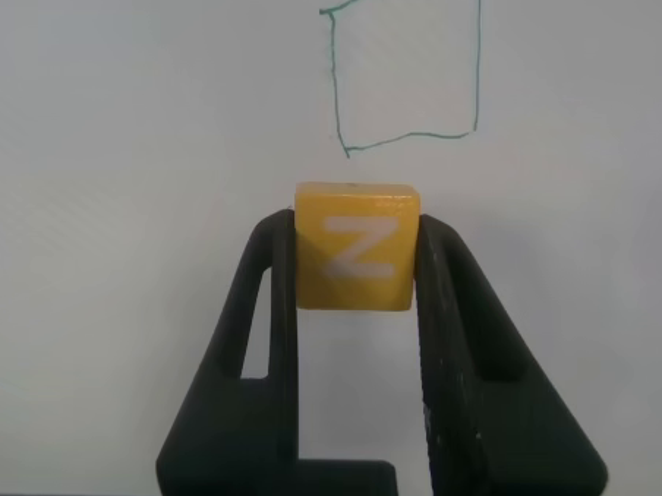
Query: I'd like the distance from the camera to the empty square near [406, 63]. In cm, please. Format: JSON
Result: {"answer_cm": 15.7}
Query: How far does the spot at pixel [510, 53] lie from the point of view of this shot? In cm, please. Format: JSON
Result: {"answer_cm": 15.8}
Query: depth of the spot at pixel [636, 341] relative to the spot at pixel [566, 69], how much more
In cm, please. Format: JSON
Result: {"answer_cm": 4.1}
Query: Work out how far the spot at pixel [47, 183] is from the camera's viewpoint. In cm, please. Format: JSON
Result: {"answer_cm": 16.2}
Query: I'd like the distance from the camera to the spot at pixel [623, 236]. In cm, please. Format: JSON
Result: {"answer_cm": 18.5}
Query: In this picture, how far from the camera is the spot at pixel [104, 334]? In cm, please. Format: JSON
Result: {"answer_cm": 18.4}
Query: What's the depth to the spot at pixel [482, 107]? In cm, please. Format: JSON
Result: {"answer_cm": 16.4}
